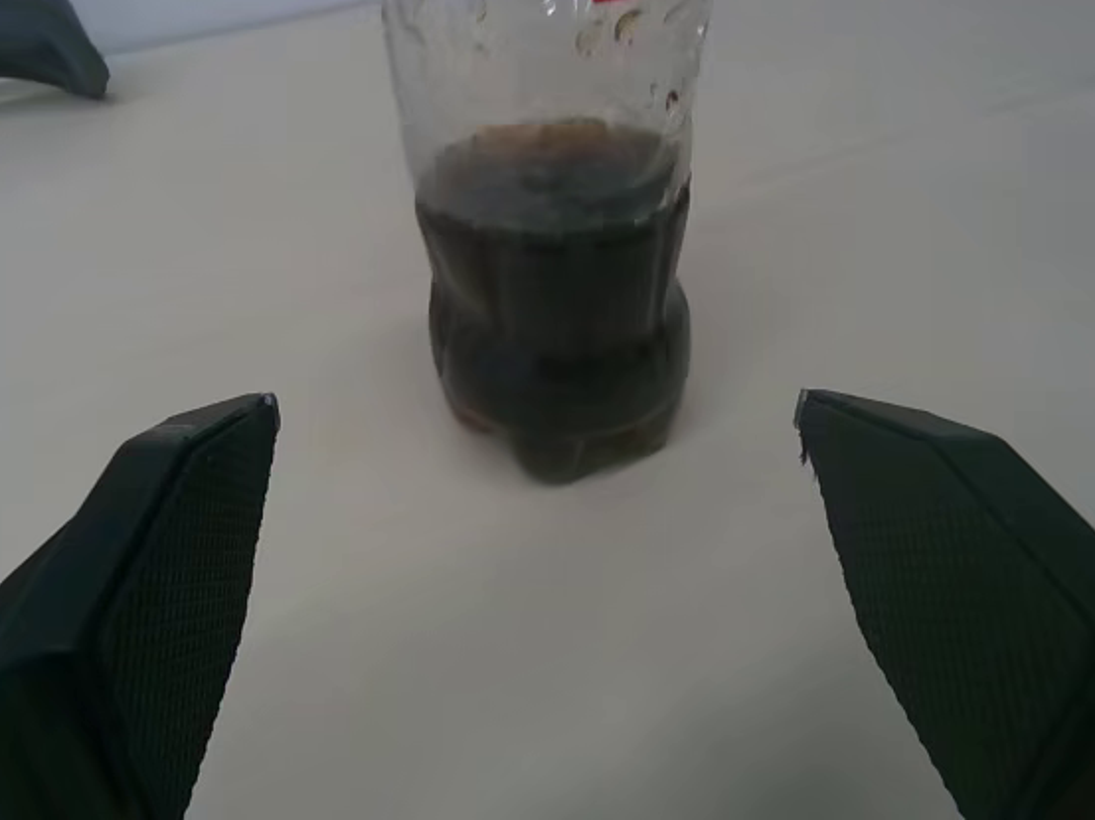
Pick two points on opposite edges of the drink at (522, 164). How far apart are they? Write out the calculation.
Physical size ≈ 5.7 cm
Edge pixels: (408, 164), (688, 164)
Size in the image = 688 − 408 = 280 px
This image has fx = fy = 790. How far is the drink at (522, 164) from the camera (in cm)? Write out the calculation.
Distance = focal length × physical size / size in the image = 790 × 5.7 / 280 = 16.1 cm
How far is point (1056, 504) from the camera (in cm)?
6.6
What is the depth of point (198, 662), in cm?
7.3
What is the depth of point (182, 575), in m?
0.07
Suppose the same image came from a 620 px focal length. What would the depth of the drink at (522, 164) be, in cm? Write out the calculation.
Distance = focal length × physical size / size in the image = 620 × 5.7 / 280 = 12.6 cm
